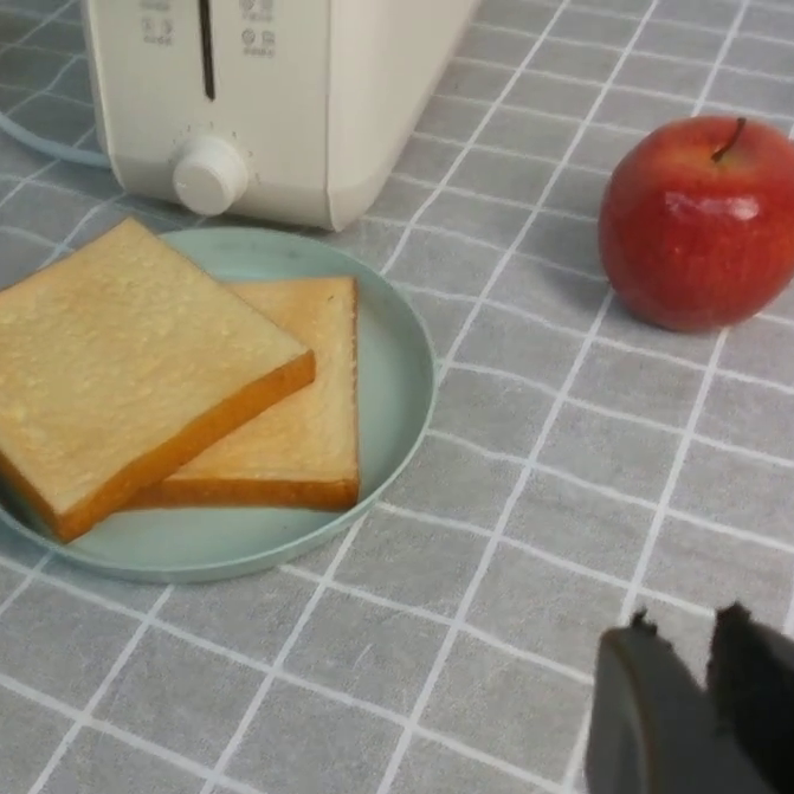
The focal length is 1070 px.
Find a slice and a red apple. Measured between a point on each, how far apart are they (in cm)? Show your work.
Slice: at (107, 365), depth ~ 39.9 cm
Red apple: at (711, 193), depth ~ 39.6 cm
Gap in the image plane ~ 23.1 cm
Depth gap = 39.9 - 39.6 = 0.3 cm
Total distance = sqrt(gap in the image plane**2 + depth gap**2) = sqrt(23.1**2 + 0.3**2) = 23.1 cm
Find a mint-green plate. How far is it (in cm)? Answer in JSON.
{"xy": [154, 546], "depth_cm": 38.3}
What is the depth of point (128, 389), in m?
0.391
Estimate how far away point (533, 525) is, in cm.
37.8
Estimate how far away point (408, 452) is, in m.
0.385
